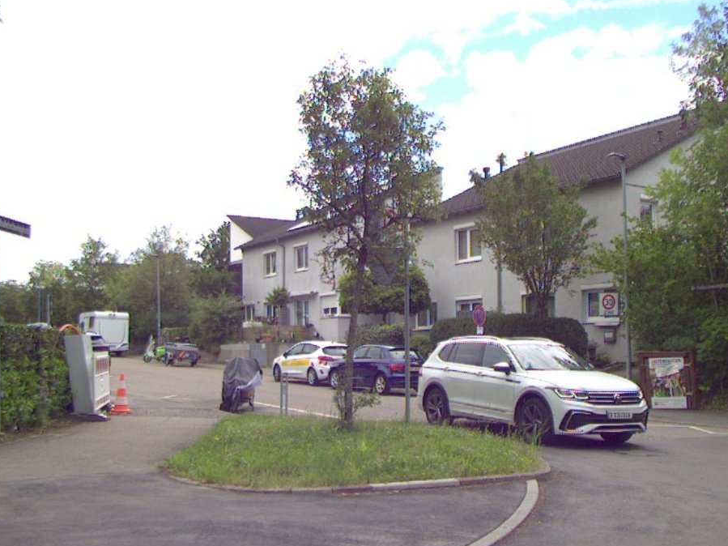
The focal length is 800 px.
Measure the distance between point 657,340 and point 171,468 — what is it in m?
15.3

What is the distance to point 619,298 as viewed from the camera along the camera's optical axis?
2127cm

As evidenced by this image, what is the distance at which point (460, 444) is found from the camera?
9613 mm

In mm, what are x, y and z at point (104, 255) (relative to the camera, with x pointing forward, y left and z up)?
(65135, 21381, 1347)

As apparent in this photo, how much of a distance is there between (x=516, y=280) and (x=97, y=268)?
146ft

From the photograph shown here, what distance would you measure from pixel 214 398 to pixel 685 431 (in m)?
10.4

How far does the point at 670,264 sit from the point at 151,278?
121 feet

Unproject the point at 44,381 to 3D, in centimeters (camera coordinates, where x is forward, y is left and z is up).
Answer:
(1272, 521, -168)

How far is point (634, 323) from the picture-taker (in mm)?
20971

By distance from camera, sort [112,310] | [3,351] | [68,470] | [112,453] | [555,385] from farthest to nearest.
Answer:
[112,310] → [555,385] → [3,351] → [112,453] → [68,470]

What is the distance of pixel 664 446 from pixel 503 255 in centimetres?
1417

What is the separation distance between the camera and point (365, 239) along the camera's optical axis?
11336mm

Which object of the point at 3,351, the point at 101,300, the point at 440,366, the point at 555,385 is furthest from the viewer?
the point at 101,300

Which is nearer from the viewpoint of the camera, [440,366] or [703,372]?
[440,366]

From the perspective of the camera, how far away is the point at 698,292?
68.8 ft

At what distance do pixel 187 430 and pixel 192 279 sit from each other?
116 feet

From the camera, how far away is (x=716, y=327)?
18.6 metres

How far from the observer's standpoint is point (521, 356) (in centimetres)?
1428

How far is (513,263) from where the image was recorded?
24497 mm

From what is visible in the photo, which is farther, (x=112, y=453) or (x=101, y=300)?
(x=101, y=300)

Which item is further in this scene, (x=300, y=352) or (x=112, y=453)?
(x=300, y=352)

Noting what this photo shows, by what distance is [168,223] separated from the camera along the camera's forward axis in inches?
2102

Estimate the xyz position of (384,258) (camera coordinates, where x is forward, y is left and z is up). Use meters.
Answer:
(11.86, -0.29, 0.20)
